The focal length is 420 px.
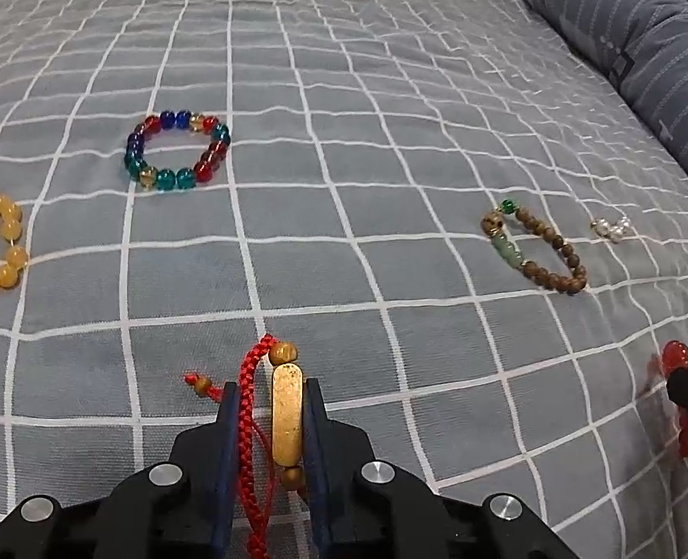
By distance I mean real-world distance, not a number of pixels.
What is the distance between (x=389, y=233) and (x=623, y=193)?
0.27 metres

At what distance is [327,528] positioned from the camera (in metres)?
0.06

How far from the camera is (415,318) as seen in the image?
6.76 inches

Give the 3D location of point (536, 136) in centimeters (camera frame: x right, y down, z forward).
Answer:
(17.0, -12.2, 32.0)

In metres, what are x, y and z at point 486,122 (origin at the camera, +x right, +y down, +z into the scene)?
(0.118, -0.125, 0.308)

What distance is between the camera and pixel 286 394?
0.351ft

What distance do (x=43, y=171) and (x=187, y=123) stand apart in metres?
0.09

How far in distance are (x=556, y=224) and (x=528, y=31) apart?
1.909ft

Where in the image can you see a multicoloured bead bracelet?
[176,150]

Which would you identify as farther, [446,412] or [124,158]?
[124,158]

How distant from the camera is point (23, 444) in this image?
0.339 feet

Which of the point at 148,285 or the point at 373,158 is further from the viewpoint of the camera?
the point at 373,158

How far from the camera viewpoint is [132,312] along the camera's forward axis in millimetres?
141

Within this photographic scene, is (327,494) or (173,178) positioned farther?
(173,178)

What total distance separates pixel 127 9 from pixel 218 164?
11.87 inches

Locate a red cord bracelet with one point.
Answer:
[260,504]

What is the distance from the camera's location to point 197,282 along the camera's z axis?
0.507ft

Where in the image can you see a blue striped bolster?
[681, 68]

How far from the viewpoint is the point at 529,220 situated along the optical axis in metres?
0.23

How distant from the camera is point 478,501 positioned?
5.39 inches
